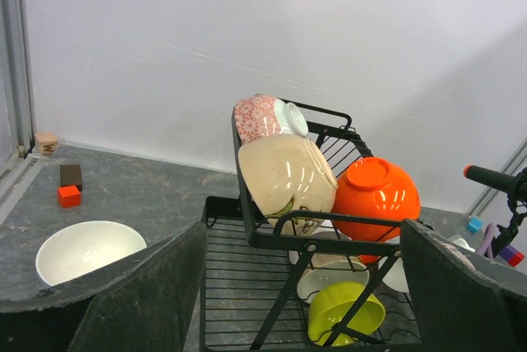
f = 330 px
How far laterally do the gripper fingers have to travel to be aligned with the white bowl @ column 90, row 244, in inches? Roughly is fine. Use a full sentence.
The lateral shift required before the jaws line up with the white bowl @ column 90, row 244 is 12 inches to the left.
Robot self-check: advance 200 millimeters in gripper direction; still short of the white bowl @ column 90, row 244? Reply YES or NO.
NO.
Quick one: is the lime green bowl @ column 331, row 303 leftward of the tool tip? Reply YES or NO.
NO.
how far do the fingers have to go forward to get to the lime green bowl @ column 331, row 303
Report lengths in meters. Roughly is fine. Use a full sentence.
Counting only the direction the gripper points, the lime green bowl @ column 331, row 303 is ahead of the jaw tips by 0.08 meters.
